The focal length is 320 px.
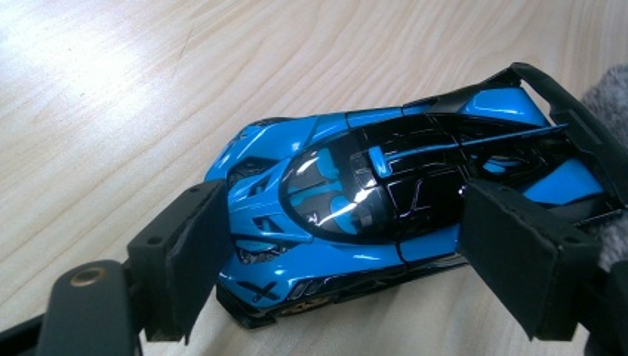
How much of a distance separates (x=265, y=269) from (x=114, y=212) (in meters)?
0.071

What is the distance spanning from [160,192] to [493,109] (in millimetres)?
137

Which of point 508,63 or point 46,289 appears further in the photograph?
point 508,63

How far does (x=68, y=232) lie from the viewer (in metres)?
0.118

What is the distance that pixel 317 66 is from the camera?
175 millimetres

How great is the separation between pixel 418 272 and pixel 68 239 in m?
0.126

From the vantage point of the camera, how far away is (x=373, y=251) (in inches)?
3.85

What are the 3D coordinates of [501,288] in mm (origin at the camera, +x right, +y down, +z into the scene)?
(43, 25, 74)

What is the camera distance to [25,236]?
0.382 feet

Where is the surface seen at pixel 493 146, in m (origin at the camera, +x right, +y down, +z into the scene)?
(0.062, -0.011, 0.110)

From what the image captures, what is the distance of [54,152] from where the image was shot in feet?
0.446

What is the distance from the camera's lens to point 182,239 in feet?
0.222

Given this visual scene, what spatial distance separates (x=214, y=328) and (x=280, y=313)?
0.076 ft

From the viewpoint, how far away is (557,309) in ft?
0.200

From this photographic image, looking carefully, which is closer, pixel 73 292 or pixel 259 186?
pixel 73 292

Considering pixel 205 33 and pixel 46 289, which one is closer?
pixel 46 289

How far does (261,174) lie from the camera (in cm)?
11.1

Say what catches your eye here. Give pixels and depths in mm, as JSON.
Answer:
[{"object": "blue-and-black toy car", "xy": [385, 193], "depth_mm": 100}]
